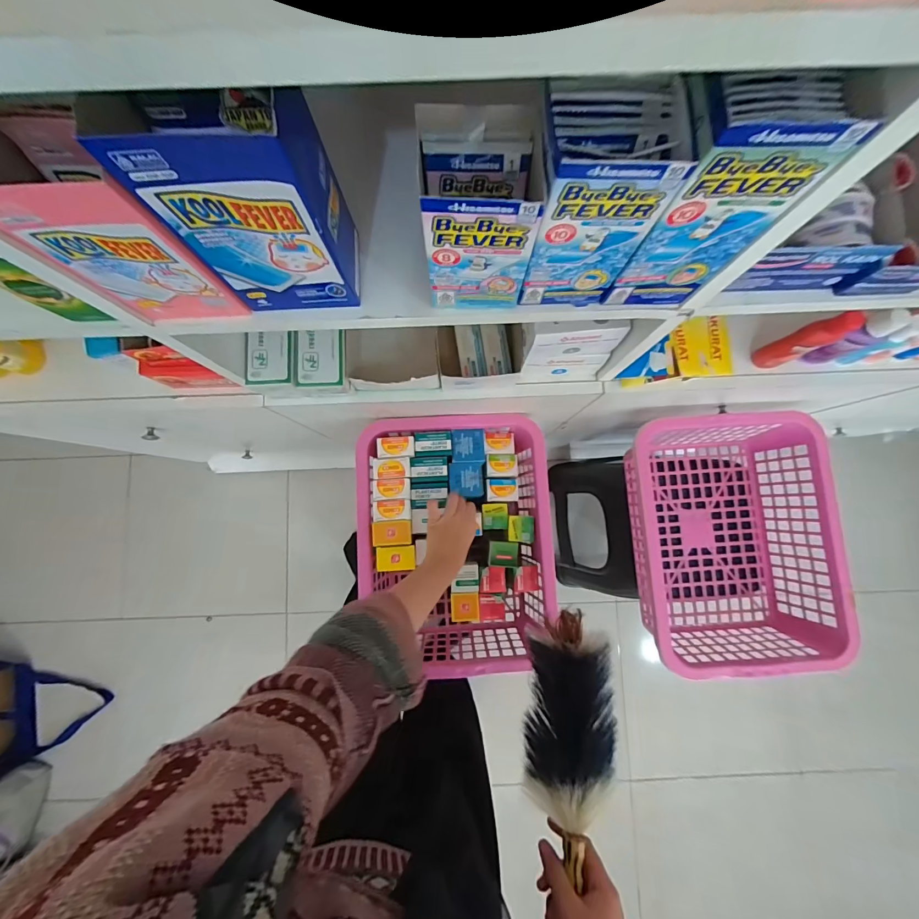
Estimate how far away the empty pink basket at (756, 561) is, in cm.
69.6
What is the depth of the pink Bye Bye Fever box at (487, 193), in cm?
29.2
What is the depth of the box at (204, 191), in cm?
27.5
